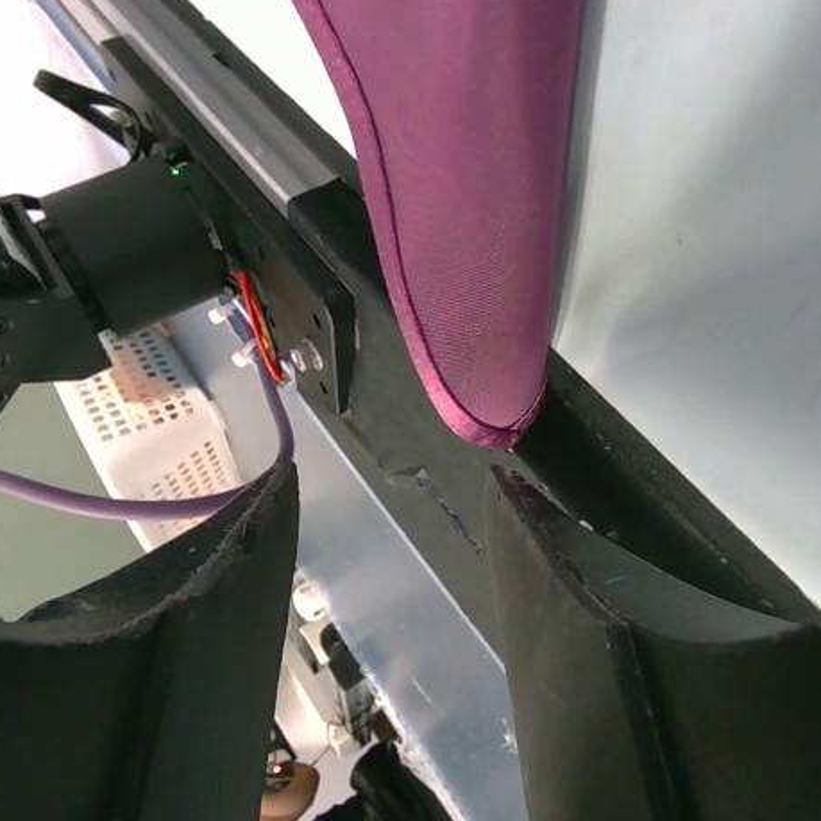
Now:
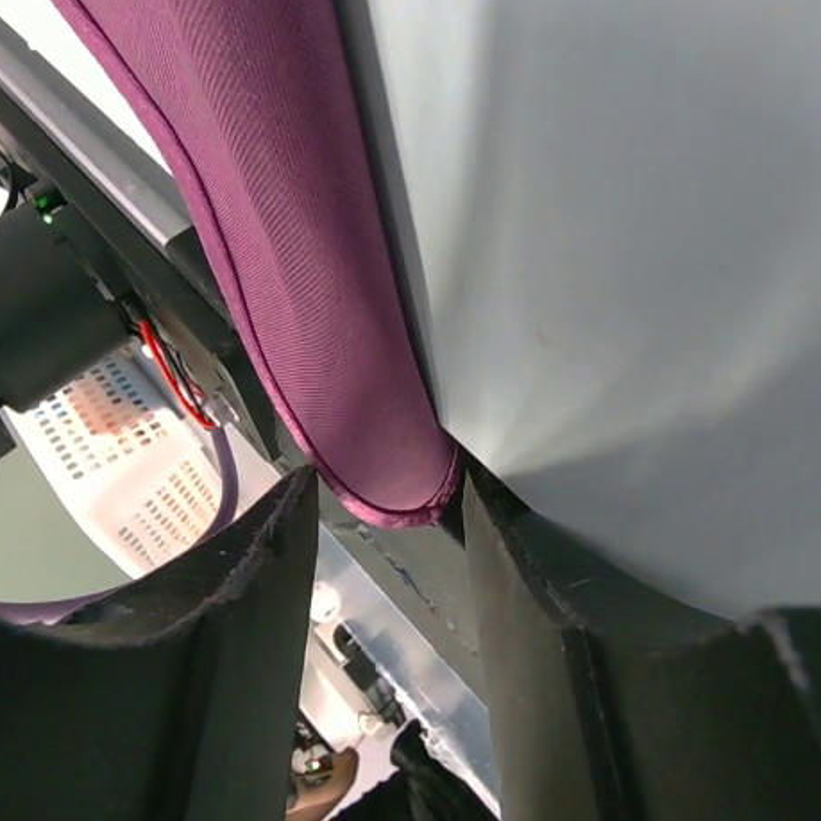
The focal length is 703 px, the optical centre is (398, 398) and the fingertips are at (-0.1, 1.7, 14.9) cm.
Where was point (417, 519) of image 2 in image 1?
[500, 440]
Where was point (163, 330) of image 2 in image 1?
[259, 282]
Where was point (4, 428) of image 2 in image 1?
[103, 348]
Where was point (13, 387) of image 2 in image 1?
[120, 311]
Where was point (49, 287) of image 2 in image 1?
[170, 227]
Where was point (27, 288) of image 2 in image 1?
[150, 225]
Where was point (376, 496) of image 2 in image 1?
[475, 406]
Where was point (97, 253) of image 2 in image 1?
[216, 205]
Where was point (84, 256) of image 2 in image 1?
[204, 207]
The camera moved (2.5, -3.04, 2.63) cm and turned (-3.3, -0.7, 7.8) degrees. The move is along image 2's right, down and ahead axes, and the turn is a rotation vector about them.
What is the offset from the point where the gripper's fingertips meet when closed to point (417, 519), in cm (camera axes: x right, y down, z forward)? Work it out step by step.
In image 1: (500, 440)
Lens distortion: small
Without the rotation = (500, 440) rotated by (3.3, 0.7, -7.8) degrees = (511, 385)
Parallax in y = 385 - 519 = -134 px
Pixels from centre = 385 - 398 = -13 px
Depth = (focal length × move down - pixels from centre × move ahead) / parallax = (703 × (-3.04) - (-13) × 2.63) / (-134) = (-2137.12 - (-34.19)) / (-134) = -2102.93 / (-134) = 15.7 cm
Right of the camera = (x - centre x) × depth / focal length = (417 - 398) × 15.7 / 703 = 0.4 cm
Down from the camera = (y - centre y) × depth / focal length = (519 - 398) × 15.7 / 703 = 2.7 cm
From the fingertips = (right, down, depth) - fingertips = (0.4, 2.7, 15.7) - (-0.1, 1.7, 14.9) = (0.5, 1.0, 0.8) cm
Between the fingers? maybe
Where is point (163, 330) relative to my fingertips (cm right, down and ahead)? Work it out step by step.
In image 1: (259, 282)
Lens distortion: small
Without the rotation = (259, 282) rotated by (3.3, 0.7, -7.8) degrees = (249, 260)
Parallax in x = 249 - 163 = 86 px
Pixels from centre = 249 - 398 = -149 px
Depth = (focal length × move right - pixels from centre × move ahead) / parallax = (703 × 2.5 - (-149) × 2.63) / 86 = (1757.5 - (-391.87)) / 86 = 2149.37 / 86 = 25.0 cm
Right of the camera = (x - centre x) × depth / focal length = (163 - 398) × 25.0 / 703 = -8.4 cm
Down from the camera = (y - centre y) × depth / focal length = (330 - 398) × 25.0 / 703 = -2.4 cm
From the fingertips = (right, down, depth) - fingertips = (-8.4, -2.4, 25.0) - (-0.1, 1.7, 14.9) = (-8.3, -4.1, 10.1) cm
Between the fingers? no
